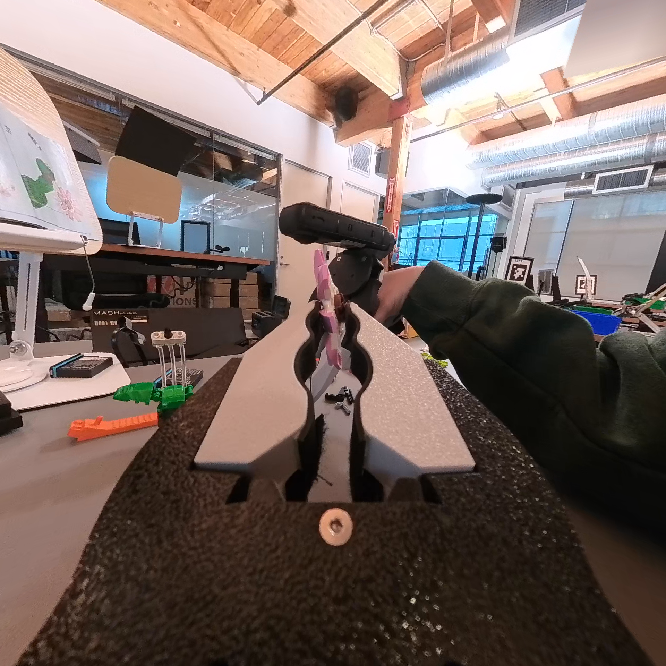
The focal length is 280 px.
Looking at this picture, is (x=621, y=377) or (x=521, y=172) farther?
(x=521, y=172)

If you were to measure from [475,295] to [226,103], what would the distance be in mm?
4464

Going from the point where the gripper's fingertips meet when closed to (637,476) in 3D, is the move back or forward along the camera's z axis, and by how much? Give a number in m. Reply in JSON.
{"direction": "forward", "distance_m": 0.029}

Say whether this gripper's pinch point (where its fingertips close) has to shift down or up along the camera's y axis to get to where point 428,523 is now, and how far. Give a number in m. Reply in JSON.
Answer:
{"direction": "down", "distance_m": 0.049}

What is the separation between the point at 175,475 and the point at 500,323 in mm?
261

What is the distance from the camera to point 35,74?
250.4 cm

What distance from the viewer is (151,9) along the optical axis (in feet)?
9.026

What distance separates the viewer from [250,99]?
3605 mm

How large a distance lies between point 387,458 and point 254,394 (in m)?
0.041

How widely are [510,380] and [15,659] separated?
31.3cm

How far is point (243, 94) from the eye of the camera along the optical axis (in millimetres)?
3529

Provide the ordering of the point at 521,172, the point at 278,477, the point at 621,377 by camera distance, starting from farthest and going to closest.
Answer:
the point at 521,172, the point at 621,377, the point at 278,477

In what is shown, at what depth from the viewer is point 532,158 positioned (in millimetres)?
4537

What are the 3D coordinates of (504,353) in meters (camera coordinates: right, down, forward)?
(0.146, 0.018, 0.238)

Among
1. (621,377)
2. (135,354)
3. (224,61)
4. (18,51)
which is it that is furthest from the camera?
(224,61)

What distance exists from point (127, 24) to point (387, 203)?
325.5 cm

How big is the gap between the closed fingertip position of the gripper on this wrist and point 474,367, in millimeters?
176

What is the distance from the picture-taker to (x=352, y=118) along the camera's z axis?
425.9 cm

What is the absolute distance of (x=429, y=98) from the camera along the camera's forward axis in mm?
2780

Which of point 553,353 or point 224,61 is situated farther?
point 224,61

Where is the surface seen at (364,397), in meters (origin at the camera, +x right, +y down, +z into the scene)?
(0.009, 0.019, 0.080)

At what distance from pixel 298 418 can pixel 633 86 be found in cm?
614.8

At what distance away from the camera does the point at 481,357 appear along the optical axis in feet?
0.826

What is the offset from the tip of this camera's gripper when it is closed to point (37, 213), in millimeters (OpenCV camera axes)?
(-313, -111, 143)

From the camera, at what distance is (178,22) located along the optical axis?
2.901 m

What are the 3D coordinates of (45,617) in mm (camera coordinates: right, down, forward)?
(-121, 120, 118)

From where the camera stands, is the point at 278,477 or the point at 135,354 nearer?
the point at 278,477
